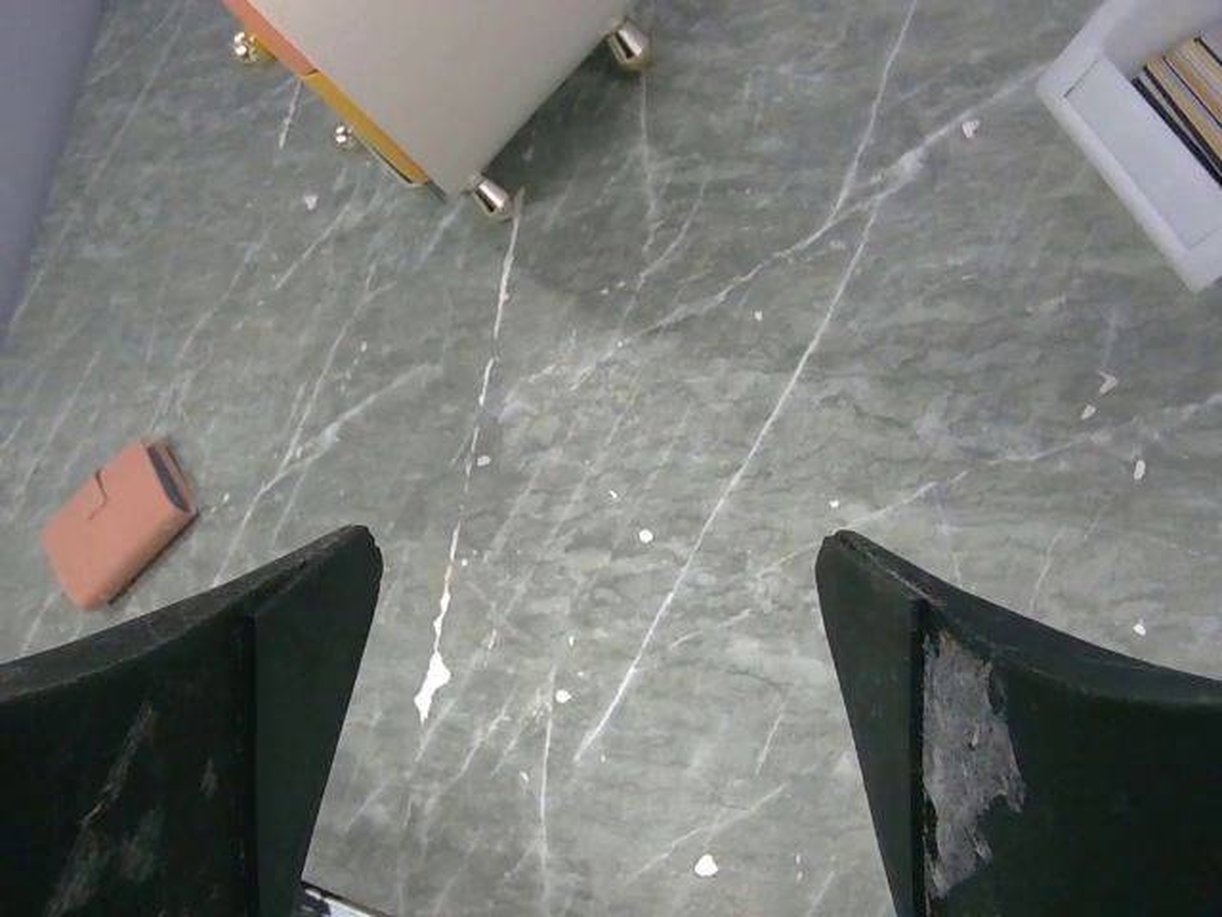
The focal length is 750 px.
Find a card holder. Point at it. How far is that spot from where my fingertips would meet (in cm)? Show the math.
Where the fingertips would meet: at (609, 538), depth ≈ 14.9 cm
Card holder: at (115, 522), depth ≈ 51.5 cm
Forward = object depth - fingertip depth = 51.5 - 14.9 = 36.6 cm
Right of the fingertips ≈ -35.1 cm
Down from the fingertips ≈ 3.1 cm
Total distance = sqrt(forward^2 + right^2 + down^2) = sqrt(36.6^2 + (-35.1)^2 + 3.1^2) = 50.8 cm
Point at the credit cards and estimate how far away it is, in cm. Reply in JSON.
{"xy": [1188, 81], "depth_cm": 33.6}
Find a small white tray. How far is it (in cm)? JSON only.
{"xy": [1127, 104], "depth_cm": 31.7}
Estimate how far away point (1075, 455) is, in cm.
33.1
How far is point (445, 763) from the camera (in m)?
0.411
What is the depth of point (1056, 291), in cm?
34.9
